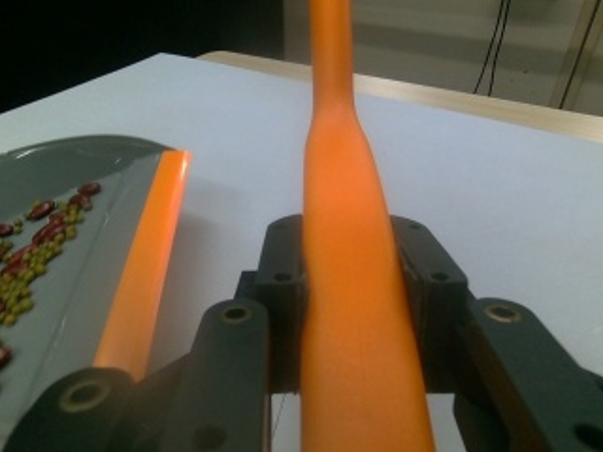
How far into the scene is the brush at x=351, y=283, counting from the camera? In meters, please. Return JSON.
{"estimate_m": 0.085}
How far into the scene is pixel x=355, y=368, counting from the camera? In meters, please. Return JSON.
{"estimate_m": 0.072}
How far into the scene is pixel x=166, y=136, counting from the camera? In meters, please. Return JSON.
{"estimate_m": 0.372}
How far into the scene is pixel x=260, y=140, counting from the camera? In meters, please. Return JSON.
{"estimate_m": 0.356}
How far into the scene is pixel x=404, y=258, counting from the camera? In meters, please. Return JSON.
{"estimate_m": 0.088}
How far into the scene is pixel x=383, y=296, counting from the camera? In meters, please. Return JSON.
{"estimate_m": 0.082}
